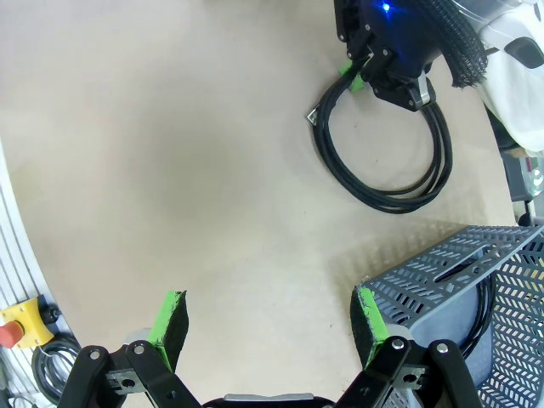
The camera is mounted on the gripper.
Okay, the point at x=91, y=356 versus the point at x=383, y=245: which one's closer to the camera?

point at x=91, y=356

How far off is the point at x=129, y=302 from whoever took this picture (cm)?

28.9

Do you think the point at x=78, y=242 or the point at x=411, y=143 is closer to the camera?

point at x=78, y=242

Where along the depth axis is the point at x=48, y=87, counting from the camera (cm)?

26.0

